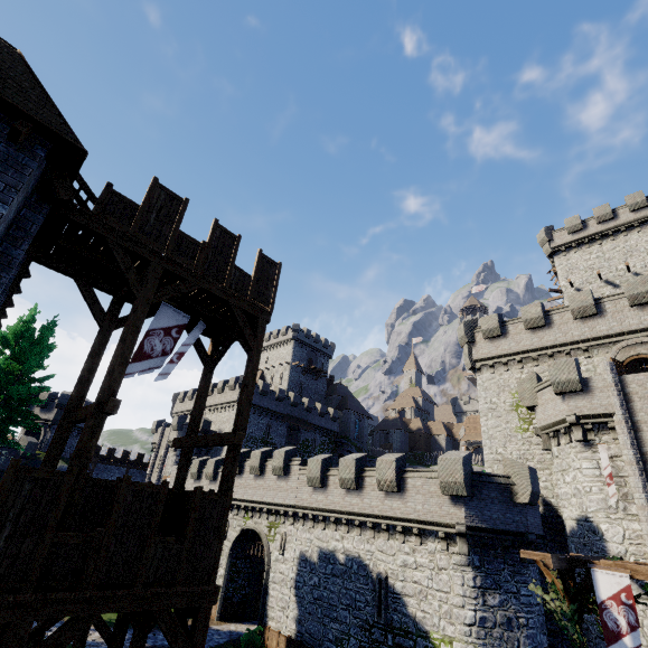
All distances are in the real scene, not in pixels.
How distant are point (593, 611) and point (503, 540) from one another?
8208 millimetres

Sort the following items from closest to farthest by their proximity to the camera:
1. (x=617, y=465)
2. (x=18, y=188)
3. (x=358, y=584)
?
(x=18, y=188) → (x=617, y=465) → (x=358, y=584)

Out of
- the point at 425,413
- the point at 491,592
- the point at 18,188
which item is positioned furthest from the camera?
the point at 425,413

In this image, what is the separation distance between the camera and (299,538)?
24549 millimetres

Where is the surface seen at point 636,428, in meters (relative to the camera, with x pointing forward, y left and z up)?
(18.39, -15.66, -5.27)

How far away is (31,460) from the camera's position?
37753 mm

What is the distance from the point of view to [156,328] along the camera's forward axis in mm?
11920

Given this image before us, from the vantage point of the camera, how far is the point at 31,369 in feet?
80.8

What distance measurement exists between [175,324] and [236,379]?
127ft

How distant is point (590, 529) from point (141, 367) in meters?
22.5

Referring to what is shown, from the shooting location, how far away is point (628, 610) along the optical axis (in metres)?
9.32

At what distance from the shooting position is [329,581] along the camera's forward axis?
71.2 feet

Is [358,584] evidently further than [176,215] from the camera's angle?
Yes

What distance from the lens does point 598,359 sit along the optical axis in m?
23.7

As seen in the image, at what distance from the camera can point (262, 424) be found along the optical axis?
49262mm

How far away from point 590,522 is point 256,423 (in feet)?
125

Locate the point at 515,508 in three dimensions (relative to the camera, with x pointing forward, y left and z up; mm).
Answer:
(18153, -9611, -9344)

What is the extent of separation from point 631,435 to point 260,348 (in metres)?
19.0

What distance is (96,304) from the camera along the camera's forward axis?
11246mm

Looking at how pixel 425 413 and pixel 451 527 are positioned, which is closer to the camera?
pixel 451 527

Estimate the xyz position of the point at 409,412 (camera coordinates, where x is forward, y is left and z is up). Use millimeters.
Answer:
(75381, -17723, -18721)

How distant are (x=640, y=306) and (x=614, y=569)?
1941 cm

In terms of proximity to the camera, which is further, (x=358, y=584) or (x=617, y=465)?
(x=358, y=584)
